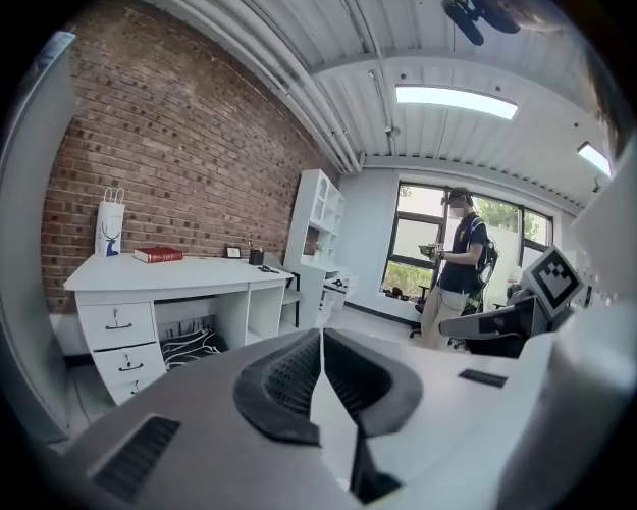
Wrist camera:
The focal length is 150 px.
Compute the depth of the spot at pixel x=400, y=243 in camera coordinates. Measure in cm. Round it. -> 273 centimetres.
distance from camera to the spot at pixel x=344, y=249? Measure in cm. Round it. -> 279 centimetres.
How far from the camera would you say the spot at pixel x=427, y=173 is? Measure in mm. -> 2233 millimetres.
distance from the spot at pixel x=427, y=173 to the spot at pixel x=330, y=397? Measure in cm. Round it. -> 337 centimetres.
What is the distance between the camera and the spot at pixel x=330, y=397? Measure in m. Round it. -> 0.83 metres.
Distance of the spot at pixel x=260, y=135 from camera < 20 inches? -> No.
